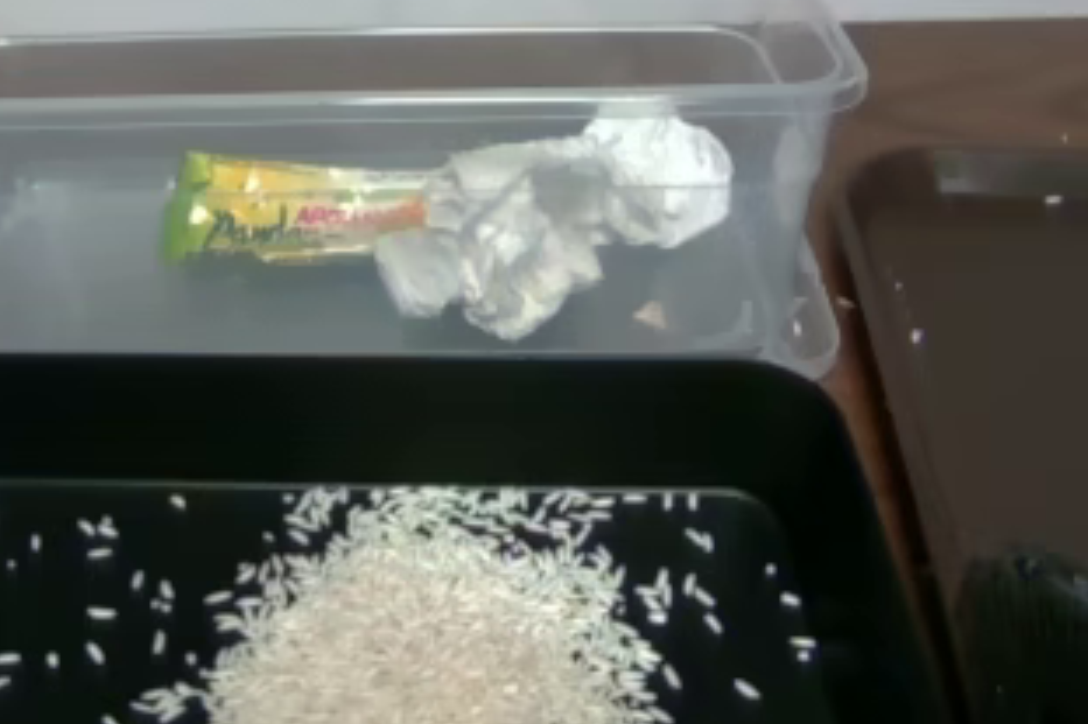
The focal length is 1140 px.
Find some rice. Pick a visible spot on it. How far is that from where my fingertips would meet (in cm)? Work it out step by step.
Where the fingertips would meet: pixel (426, 607), depth ≈ 9.5 cm
Rice: pixel (432, 680), depth ≈ 27.3 cm
Forward = object depth - fingertip depth = 27.3 - 9.5 = 17.8 cm
Right of the fingertips ≈ -0.1 cm
Down from the fingertips ≈ 8.1 cm
Straight-line distance = √(forward² + right² + down²) = √(17.8² + (-0.1)² + 8.1²) = 19.6 cm
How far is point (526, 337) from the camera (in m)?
0.365
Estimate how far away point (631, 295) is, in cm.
37.8
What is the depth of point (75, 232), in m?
0.355
